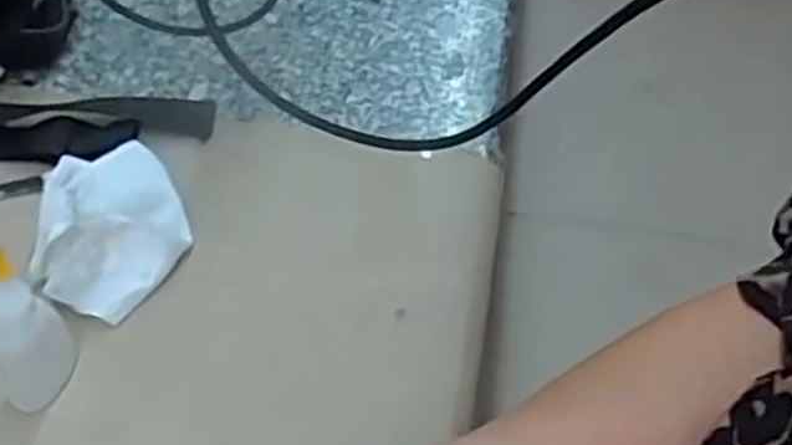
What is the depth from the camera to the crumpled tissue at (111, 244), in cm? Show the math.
Edge pixels: (116, 148), (116, 327)
True span across the view: about 8.3 cm
Apparent span = 327 - 148 = 179 px
Focal length: about 920 px
Depth = focal length * true span / apparent span = 920 * 8.3 / 179 = 42.7 cm
